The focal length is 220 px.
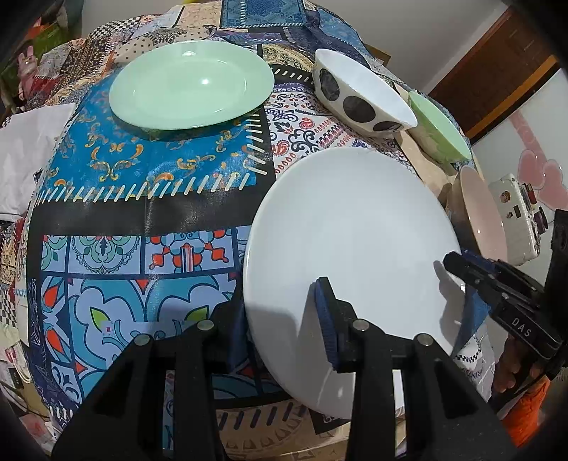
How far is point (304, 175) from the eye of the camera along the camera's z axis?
13.5 cm

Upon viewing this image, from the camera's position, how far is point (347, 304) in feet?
0.305

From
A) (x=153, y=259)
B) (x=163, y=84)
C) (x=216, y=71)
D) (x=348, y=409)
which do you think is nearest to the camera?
(x=348, y=409)

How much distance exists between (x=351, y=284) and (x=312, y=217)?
5.0 centimetres

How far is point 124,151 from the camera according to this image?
0.443 ft

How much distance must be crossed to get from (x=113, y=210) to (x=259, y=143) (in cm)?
12.3

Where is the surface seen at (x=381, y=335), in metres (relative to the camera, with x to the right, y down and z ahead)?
(0.036, 0.039, 0.068)

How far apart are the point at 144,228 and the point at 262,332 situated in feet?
0.338

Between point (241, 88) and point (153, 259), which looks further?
point (241, 88)

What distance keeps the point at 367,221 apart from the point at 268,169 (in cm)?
8.3

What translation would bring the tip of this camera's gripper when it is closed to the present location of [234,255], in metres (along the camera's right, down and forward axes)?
(-0.032, -0.018, 0.005)

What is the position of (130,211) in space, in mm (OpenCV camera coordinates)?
(-109, -12, 126)

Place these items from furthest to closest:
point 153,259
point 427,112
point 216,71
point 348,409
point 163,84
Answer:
1. point 427,112
2. point 216,71
3. point 163,84
4. point 153,259
5. point 348,409

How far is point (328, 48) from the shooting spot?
13.82 inches

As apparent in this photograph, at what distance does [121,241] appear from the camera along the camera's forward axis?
4.64 inches

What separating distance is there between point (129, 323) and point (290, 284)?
0.106 meters

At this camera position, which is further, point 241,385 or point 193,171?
point 193,171

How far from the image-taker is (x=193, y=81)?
181 mm

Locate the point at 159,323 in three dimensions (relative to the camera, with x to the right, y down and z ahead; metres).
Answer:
(-0.077, 0.059, 0.110)

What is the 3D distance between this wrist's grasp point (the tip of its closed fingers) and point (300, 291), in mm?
18

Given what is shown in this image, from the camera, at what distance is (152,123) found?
0.140 m

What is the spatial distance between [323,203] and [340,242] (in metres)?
0.028

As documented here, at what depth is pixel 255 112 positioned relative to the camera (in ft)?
0.594

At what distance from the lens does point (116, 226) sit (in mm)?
119

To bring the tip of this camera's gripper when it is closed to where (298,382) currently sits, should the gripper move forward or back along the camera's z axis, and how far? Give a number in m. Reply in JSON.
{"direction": "back", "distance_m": 0.041}

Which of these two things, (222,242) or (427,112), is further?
(427,112)

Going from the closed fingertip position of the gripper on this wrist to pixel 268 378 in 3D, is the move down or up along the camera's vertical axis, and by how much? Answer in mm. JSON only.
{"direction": "down", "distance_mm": 53}
